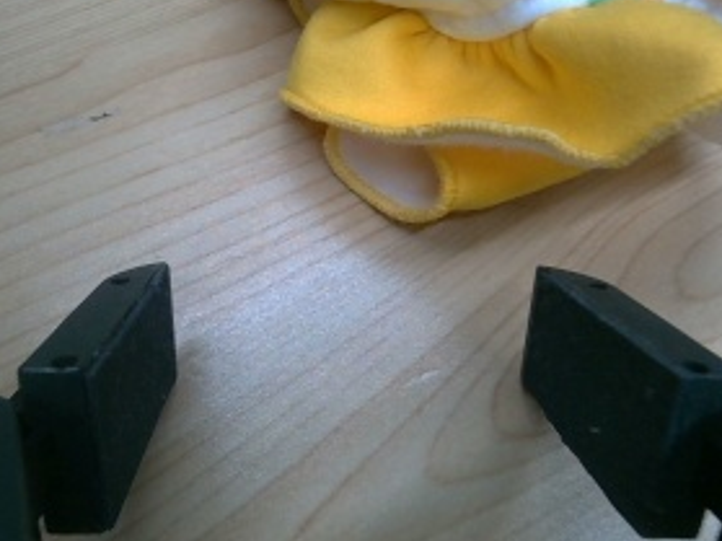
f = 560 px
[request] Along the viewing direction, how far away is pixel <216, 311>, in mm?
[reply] The camera sees pixel <216, 311> at a depth of 110 millimetres.
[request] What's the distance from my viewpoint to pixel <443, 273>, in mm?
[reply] Pixel <443, 273> is at a depth of 120 millimetres.
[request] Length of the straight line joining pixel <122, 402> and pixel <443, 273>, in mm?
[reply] Measured point to point, pixel <122, 402> and pixel <443, 273> are 72 millimetres apart.
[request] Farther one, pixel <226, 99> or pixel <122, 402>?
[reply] Comparing pixel <122, 402> and pixel <226, 99>, the more distant object is pixel <226, 99>.
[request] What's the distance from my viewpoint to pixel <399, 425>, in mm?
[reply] From where the picture was taken, pixel <399, 425> is about 104 millimetres away.
